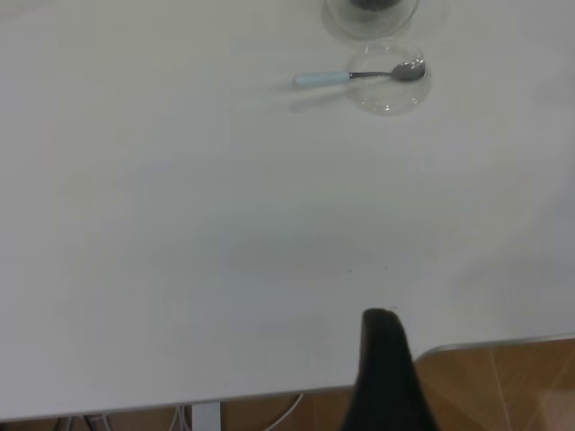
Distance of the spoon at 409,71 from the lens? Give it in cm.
57.6 cm
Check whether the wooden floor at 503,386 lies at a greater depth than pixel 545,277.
yep
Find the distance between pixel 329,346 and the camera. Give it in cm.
46.1 cm
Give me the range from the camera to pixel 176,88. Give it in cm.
58.2 cm
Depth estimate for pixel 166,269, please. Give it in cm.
49.6 cm
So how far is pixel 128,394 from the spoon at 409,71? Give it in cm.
41.1 cm
